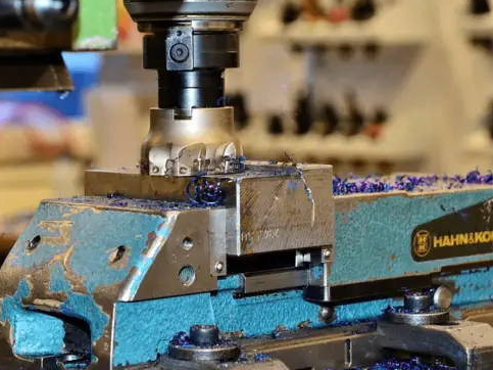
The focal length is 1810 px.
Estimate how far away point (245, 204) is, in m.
1.03
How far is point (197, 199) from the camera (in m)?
1.04
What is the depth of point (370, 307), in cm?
114.2
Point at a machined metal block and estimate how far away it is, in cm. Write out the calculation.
Location: (247, 202)
Edge pixels: (86, 180), (333, 215)
Span in the image = sqrt((333 - 86)^2 + (215 - 180)^2) = 249 px
True span ≈ 14.5 cm
Depth = focal length * true span / span in the image = 1810 * 14.5 / 249 = 105.4 cm
